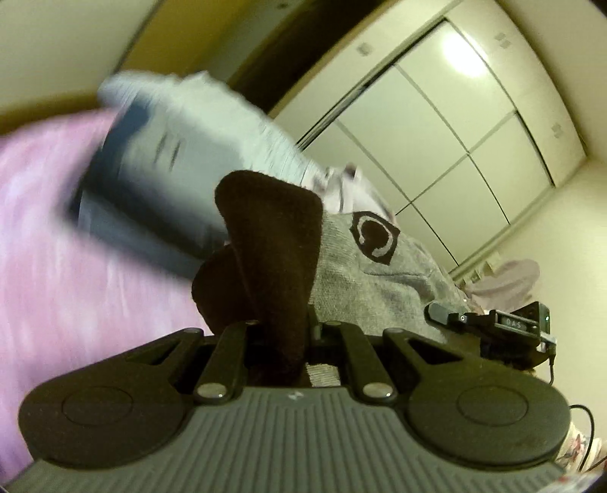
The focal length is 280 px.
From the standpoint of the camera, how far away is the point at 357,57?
163.4 centimetres

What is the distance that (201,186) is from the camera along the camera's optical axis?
42.8 centimetres

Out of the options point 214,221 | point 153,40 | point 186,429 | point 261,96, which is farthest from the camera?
point 261,96

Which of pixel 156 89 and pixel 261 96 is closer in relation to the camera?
pixel 156 89

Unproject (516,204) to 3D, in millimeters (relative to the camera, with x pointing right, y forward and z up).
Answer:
(1812, 1851, 363)

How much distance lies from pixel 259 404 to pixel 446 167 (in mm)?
2196

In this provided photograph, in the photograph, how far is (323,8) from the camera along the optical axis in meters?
2.29

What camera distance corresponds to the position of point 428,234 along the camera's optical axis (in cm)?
210.8

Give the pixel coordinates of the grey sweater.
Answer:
(372, 280)

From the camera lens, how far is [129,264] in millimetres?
435

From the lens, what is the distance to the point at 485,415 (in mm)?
45

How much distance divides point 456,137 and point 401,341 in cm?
215.9

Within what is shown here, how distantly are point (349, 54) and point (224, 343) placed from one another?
2102 mm

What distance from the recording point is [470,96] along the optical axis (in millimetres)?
1588

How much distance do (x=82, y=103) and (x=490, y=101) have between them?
2.70 m

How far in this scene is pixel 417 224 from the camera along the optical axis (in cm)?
209.4

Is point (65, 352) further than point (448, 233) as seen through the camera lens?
No

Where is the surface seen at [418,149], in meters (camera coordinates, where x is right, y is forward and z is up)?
(0.864, 1.838, 0.705)
